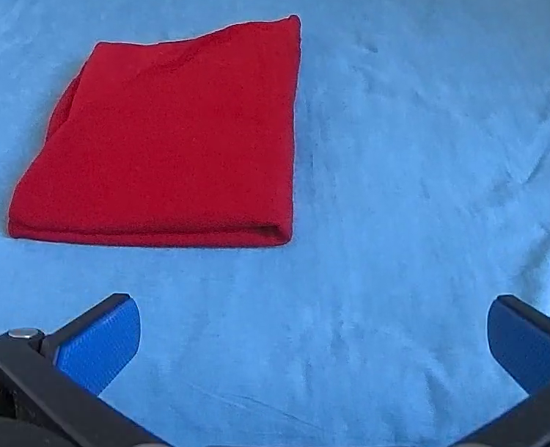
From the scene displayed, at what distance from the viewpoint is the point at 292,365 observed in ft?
1.207

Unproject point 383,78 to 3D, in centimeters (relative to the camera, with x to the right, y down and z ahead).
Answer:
(11.7, -15.7, 57.4)

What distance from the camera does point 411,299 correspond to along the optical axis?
0.400m

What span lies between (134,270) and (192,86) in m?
0.210

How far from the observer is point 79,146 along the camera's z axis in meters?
0.469

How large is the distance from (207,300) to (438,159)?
0.249 m

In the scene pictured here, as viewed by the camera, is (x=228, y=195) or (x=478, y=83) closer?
(x=228, y=195)

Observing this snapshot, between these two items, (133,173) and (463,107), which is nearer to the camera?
(133,173)

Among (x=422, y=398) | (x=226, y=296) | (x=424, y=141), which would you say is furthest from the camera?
(x=424, y=141)

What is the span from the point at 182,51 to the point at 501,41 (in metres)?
0.388

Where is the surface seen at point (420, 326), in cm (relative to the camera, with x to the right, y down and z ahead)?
(10.5, 7.5, 38.4)

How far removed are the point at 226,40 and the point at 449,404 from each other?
0.438 m

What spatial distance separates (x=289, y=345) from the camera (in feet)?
1.241

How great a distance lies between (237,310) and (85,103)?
10.43 inches

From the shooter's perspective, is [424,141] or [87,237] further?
[424,141]

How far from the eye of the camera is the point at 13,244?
439 millimetres

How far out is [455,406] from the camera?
340 mm

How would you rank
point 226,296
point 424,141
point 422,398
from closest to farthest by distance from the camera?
point 422,398 < point 226,296 < point 424,141

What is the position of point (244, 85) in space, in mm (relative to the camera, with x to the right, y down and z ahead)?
(-31, -138, 538)

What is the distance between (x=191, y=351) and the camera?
377mm

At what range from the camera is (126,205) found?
0.435 meters

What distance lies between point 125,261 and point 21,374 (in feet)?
1.169

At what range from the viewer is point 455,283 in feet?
1.330
